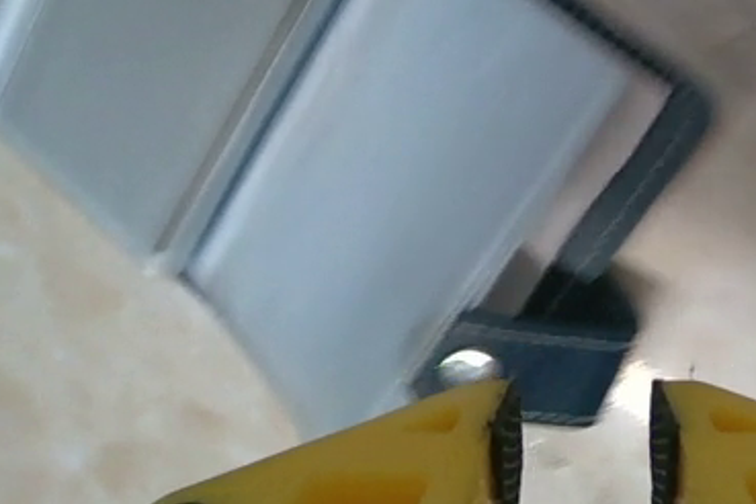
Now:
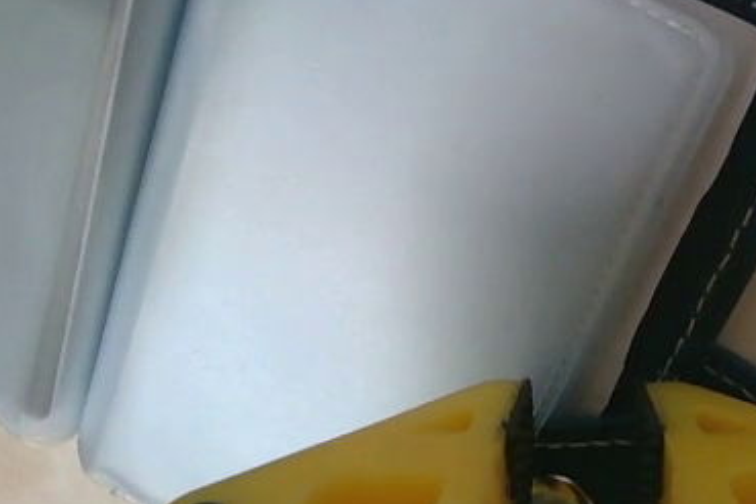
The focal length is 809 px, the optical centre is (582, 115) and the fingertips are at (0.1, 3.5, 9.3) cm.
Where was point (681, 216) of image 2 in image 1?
[579, 188]
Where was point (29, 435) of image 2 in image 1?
[149, 264]
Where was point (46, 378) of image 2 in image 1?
[174, 227]
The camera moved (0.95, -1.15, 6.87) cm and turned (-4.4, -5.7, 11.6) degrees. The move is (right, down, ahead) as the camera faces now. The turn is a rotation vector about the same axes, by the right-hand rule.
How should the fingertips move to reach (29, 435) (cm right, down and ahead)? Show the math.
In image 1: (149, 264)
Lens distortion: small
Without the rotation = (149, 264) rotated by (4.4, 5.7, -11.6) degrees = (282, 267)
Shift in x = 282 − 29 = 253 px
Pixels from centre = 282 − 582 = -300 px
Depth = (focal length × move right − pixels from centre × move ahead) ÷ shift = (809 × 0.95 − (-300) × 6.87) ÷ 253 = (768.55 − (-2061)) ÷ 253 = 2829.55 ÷ 253 = 11.2 cm
Right of the camera ≈ -7.8 cm
Down from the camera ≈ 4.5 cm
From the fingertips = (right, down, depth) − fingertips = (-7.8, 4.5, 11.2) − (0.1, 3.5, 9.3) = (-7.9, 1.0, 1.9) cm
Would the fingertips close on that exact spot? no
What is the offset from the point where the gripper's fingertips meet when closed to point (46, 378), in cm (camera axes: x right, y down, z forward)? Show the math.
In image 1: (174, 227)
Lens distortion: small
Without the rotation = (174, 227) rotated by (4.4, 5.7, -11.6) degrees = (296, 229)
Shift in x = 296 − 46 = 250 px
Pixels from centre = 296 − 582 = -286 px
Depth = (focal length × move right − pixels from centre × move ahead) ÷ shift = (809 × 0.95 − (-286) × 6.87) ÷ 250 = (768.55 − (-1964.82)) ÷ 250 = 2733.37 ÷ 250 = 10.9 cm
Right of the camera = (x − centre x) × depth ÷ focal length = (46 − 582) × 10.9 ÷ 809 = -7.2 cm
Down from the camera = (y − centre y) × depth ÷ focal length = (378 − 115) × 10.9 ÷ 809 = 3.5 cm
From the fingertips = (right, down, depth) − fingertips = (-7.2, 3.5, 10.9) − (0.1, 3.5, 9.3) = (-7.3, 0.0, 1.6) cm
Would the fingertips close on that exact spot? no
